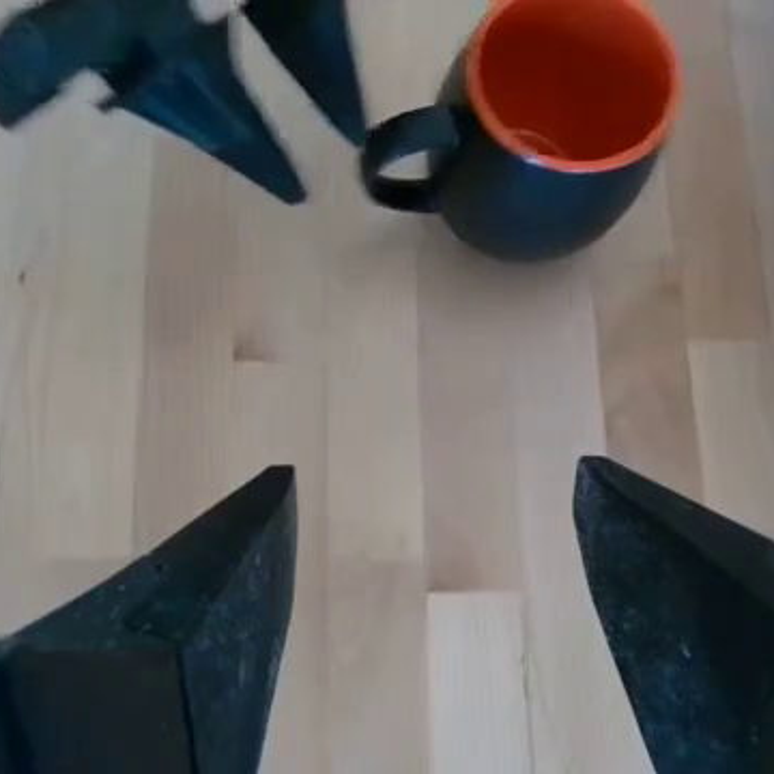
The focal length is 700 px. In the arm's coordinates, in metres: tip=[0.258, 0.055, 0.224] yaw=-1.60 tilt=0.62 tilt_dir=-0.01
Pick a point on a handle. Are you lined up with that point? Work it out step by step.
Handle: pixel (420, 130)
Where the gripper would land, going straight down: (391, 552)
Gap right in the picture ≈ 0.011 m
Gap up in the picture ≈ 0.166 m
Picture right, in the arm's axes = (cos(yaw), sin(yaw)) = (cos(-1.60), sin(-1.60)) = (-0.029, -1.000)
Picture up, in the arm's axes = (-sin(yaw), cos(yaw)) = (1.000, -0.029)
Move = gap right × picture right + gap up × picture up = 0.011 × (-0.029, -1.000) + 0.166 × (1.000, -0.029) = (0.166, -0.016) m
Goal = tip + move = (0.258, 0.055) + (0.166, -0.016) = (0.424, 0.039) m
Distance to move = √(0.166² + (-0.016)²) = 0.167 m
Lined up (within 0.02 m)? 0.167 ≥ 0.02, so no
